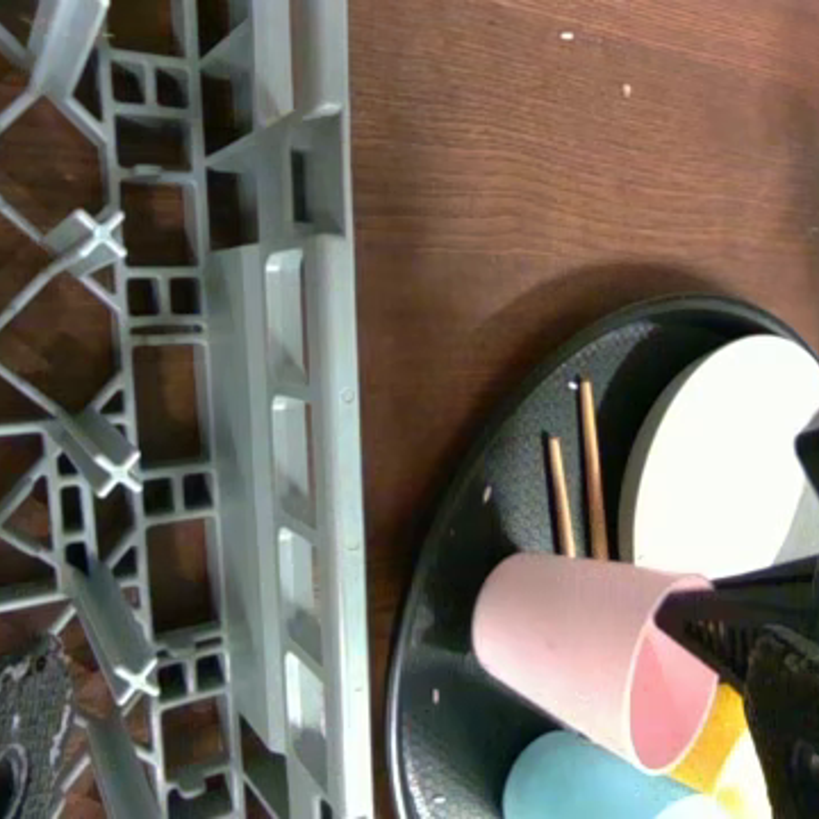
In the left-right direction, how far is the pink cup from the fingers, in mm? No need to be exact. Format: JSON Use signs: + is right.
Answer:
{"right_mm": 63}
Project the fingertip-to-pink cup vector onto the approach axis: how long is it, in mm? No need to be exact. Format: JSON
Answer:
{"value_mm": 148}
